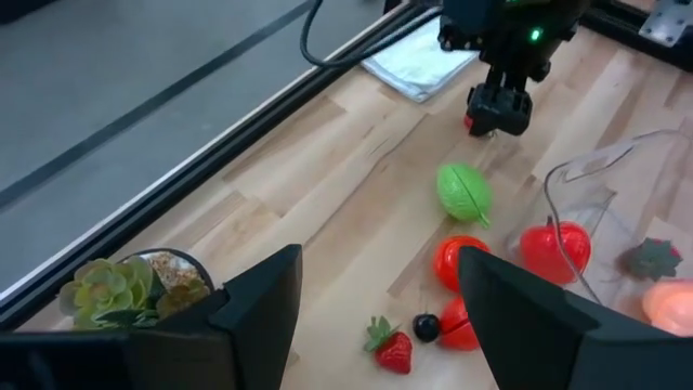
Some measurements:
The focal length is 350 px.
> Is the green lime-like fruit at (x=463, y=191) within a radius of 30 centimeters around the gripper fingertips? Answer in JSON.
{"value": true}
